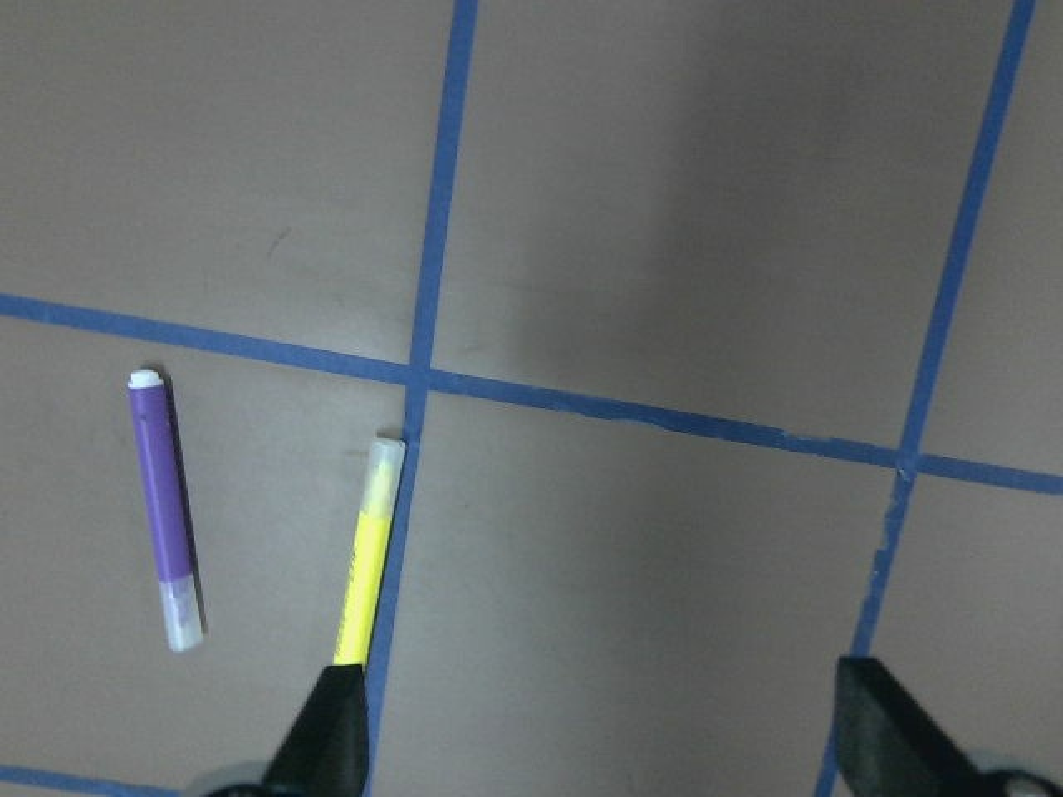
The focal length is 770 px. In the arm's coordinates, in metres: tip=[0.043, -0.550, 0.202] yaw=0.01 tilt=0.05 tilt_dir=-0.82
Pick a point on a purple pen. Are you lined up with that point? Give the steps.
Purple pen: pixel (150, 405)
Spot straight below the gripper: (549, 454)
Error right in the picture ~ -0.181 m
Error up in the picture ~ 0.030 m
Picture right, in the arm's axes = (cos(yaw), sin(yaw)) = (cos(0.01), sin(0.01)) = (1.000, 0.010)
Picture up, in the arm's axes = (-sin(yaw), cos(yaw)) = (-0.010, 1.000)
Move = error right * picture right + error up * picture up = -0.181 * (1.000, 0.010) + 0.030 * (-0.010, 1.000) = (-0.181, 0.028) m
New position = tip + move = (0.043, -0.550) + (-0.181, 0.028) = (-0.138, -0.522) m
Distance to move = sqrt((-0.181)**2 + 0.028**2) = 0.183 m
Lined up (within 0.02 m)? 0.183 >= 0.02, so no
